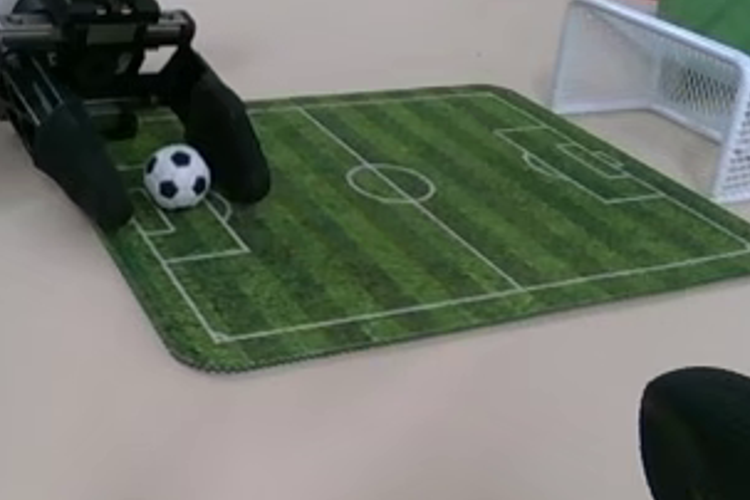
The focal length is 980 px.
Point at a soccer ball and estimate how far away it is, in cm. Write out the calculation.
Pixel: (176, 174)
Edge pixels: (144, 176), (209, 176)
Size in pixels = 209 - 144 = 65 px
Physical size ≈ 2.2 cm
Depth = focal length · physical size / size in pixels = 980 · 2.2 / 65 = 33.2 cm
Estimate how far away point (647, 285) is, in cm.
32.3
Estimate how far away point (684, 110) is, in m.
0.470
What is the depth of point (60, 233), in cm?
33.0
